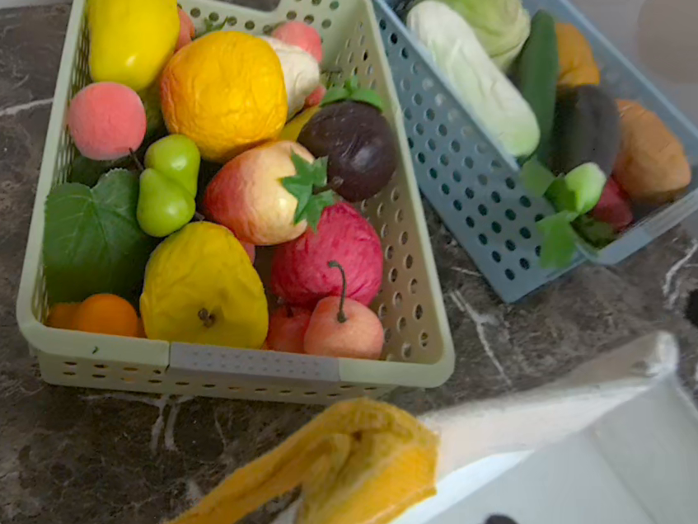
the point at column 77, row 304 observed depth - 252 millimeters
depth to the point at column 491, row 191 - 422 millimeters
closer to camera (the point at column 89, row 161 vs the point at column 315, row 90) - the point at column 89, row 161
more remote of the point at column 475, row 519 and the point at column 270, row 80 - the point at column 270, row 80
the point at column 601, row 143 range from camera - 427 millimeters
